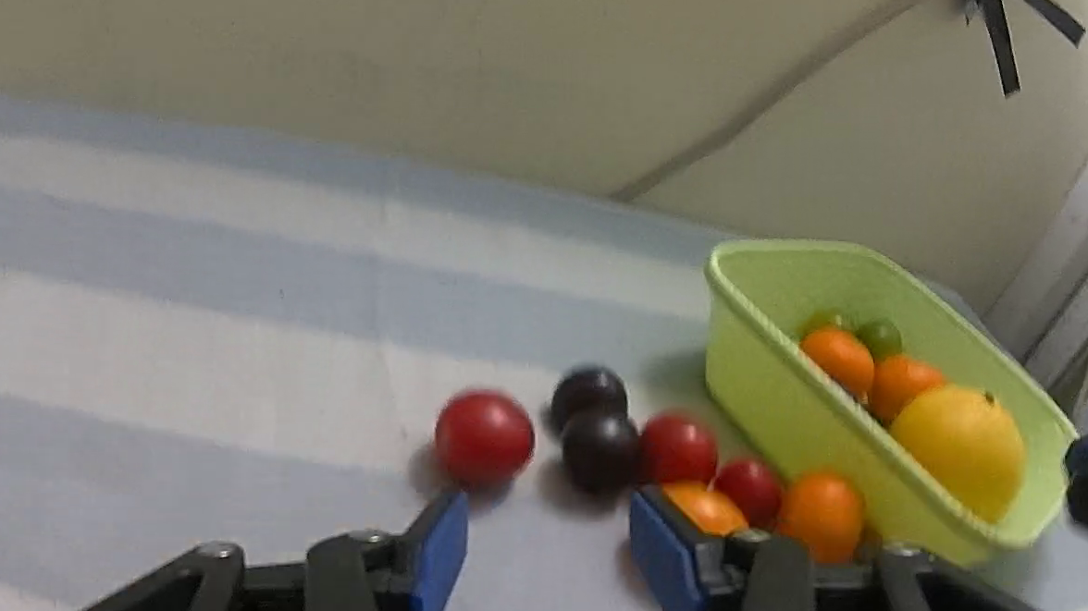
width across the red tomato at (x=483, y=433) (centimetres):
3.0
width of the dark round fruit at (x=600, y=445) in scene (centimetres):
2.5
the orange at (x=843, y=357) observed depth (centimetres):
29.8
